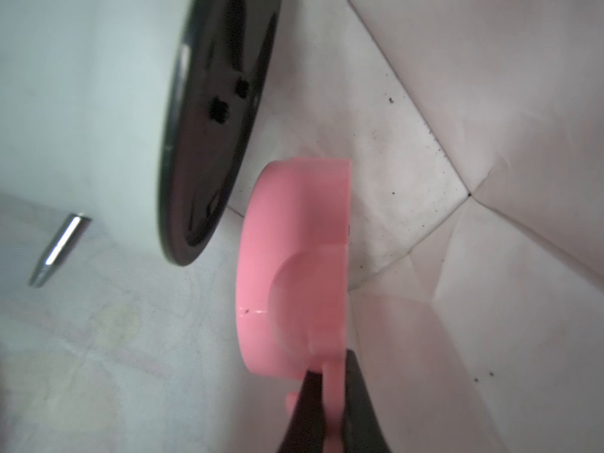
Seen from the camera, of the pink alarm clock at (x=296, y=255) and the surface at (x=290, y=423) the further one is the pink alarm clock at (x=296, y=255).
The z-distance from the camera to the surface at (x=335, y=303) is 8 centimetres.
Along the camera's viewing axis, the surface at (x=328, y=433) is 7 centimetres out.
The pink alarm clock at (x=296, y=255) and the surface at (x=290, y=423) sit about 4 centimetres from each other.
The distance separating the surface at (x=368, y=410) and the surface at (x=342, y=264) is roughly 4 centimetres.
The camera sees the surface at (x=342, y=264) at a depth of 8 centimetres.
